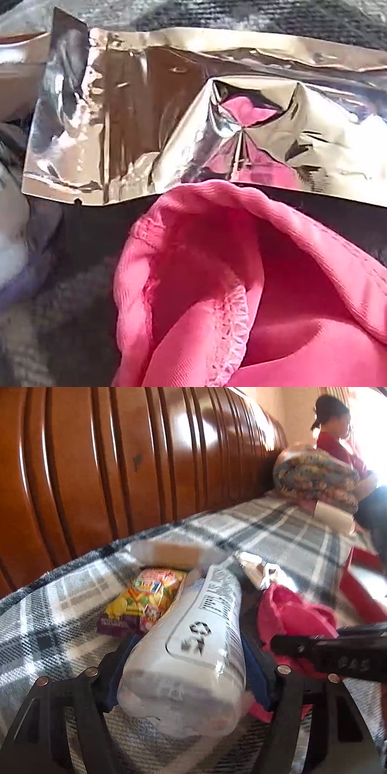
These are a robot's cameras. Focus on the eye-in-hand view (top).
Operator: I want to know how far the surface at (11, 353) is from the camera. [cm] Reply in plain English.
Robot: From the lens, the surface at (11, 353) is about 15.4 cm away.
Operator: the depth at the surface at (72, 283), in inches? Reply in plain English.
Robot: The surface at (72, 283) has a depth from the camera of 6.5 in.
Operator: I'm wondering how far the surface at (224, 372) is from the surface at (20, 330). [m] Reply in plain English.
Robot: Between the surface at (20, 330) and the surface at (224, 372), the distance is 0.094 m.
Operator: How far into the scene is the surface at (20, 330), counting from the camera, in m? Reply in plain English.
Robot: Along the camera's viewing axis, the surface at (20, 330) is 0.160 m out.
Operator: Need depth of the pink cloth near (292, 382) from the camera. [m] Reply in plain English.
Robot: Measured from the camera, the pink cloth near (292, 382) is 0.095 m away.
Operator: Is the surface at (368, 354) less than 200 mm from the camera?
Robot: Yes.
